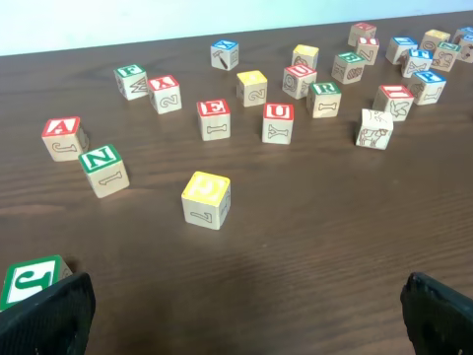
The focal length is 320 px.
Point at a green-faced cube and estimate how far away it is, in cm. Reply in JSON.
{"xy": [32, 275], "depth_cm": 19.0}
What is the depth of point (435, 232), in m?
0.256
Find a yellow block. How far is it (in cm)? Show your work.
Position in the image: (207, 186)
Edge pixels: (189, 184), (225, 193)
Size in the image = sqrt((225 - 189)^2 + (193 - 184)^2) = 37 px
Real size: about 3.0 cm
Distance = focal length * real size / size in the image = 320 * 3.0 / 37 = 25.9 cm
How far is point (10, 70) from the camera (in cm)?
44.4
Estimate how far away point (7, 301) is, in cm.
17.8
